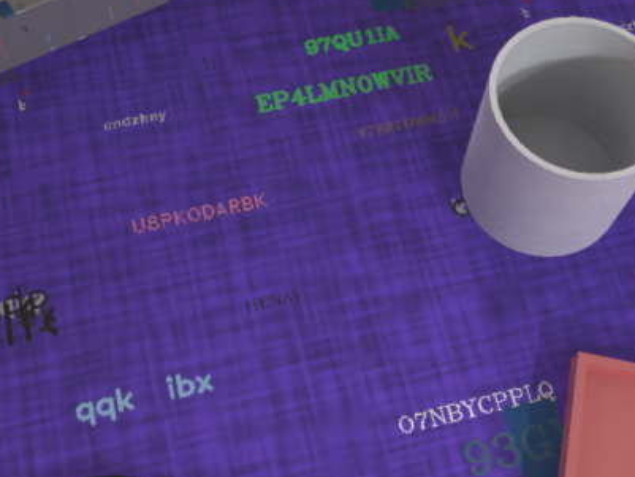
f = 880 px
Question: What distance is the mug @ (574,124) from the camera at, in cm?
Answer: Looks like 46.1cm.

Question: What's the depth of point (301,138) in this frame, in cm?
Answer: 46.2cm or so.

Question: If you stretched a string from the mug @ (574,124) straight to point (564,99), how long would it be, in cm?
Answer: Best guess: 2.0cm.

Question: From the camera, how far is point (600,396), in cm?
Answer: The camera is 40.0cm from point (600,396).

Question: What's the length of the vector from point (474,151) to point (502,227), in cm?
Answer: About 4.0cm, straight-line.

